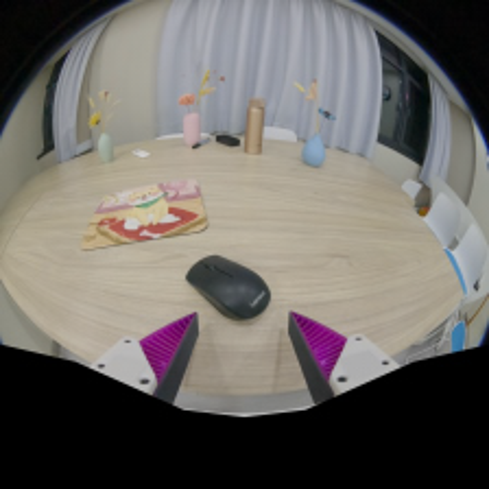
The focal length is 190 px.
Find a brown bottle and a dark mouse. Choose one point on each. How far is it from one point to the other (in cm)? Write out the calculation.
Brown bottle: at (254, 136), depth ≈ 60.0 cm
Dark mouse: at (232, 289), depth ≈ 20.5 cm
Offset in the image plane ≈ 43.2 cm
Depth offset = 60.0 - 20.5 = 39.5 cm
Total distance = √(offset in the image plane² + depth offset²) = √(43.2² + 39.5²) = 58.5 cm
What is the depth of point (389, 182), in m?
0.713
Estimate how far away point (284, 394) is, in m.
0.148
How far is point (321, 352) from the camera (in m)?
0.092
